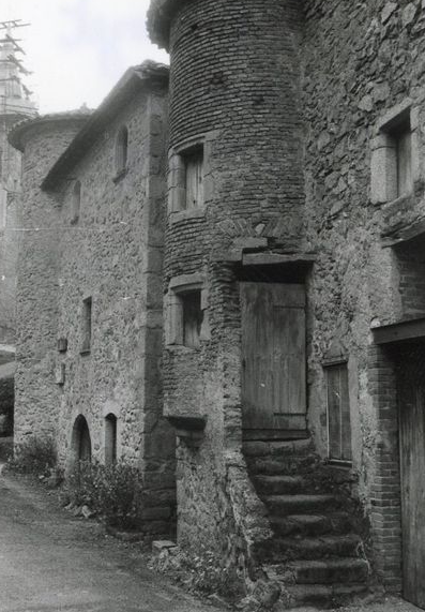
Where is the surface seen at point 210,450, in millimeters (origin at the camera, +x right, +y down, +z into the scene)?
(-25, 1691, 8525)

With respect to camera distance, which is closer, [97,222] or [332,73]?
[332,73]

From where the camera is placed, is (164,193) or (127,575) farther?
(164,193)

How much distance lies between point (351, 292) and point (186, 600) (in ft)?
11.5

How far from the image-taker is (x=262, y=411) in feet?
28.0

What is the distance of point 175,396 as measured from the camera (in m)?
9.31

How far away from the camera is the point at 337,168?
8.02 metres

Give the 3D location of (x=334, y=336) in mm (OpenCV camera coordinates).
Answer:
(1342, 329, 8009)

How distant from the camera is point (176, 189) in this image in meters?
9.68

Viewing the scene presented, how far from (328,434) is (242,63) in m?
4.55

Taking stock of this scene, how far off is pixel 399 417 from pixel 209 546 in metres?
2.83

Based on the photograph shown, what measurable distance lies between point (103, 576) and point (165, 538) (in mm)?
2199

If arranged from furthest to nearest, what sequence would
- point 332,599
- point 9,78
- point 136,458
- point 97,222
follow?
point 9,78, point 97,222, point 136,458, point 332,599

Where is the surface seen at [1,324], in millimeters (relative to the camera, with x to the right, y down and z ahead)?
(-12853, 1108, 44491)

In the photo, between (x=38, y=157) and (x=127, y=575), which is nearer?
(x=127, y=575)

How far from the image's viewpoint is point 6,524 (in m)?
10.8

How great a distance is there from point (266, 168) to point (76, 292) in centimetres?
761

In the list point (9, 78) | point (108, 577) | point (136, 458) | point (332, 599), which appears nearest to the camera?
point (332, 599)

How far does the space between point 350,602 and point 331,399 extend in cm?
223

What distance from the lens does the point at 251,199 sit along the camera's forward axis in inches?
342

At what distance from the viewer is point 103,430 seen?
12.7 meters

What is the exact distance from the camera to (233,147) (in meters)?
8.81

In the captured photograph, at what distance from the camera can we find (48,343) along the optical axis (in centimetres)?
1730
